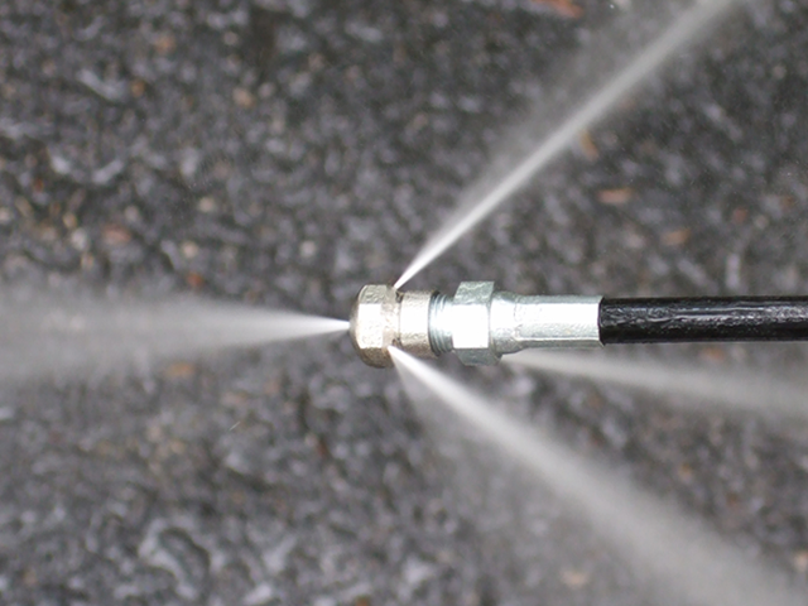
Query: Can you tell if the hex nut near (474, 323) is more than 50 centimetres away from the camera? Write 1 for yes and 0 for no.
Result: 0
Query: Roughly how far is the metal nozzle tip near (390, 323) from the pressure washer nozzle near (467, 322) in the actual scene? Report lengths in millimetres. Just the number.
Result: 16
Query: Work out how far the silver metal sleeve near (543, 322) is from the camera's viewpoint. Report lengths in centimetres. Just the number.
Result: 29.2
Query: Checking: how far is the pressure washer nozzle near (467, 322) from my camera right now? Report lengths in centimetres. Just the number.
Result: 29.5
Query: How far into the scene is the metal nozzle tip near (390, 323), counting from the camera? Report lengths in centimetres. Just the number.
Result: 29.9
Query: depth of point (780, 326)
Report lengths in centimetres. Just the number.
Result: 28.1
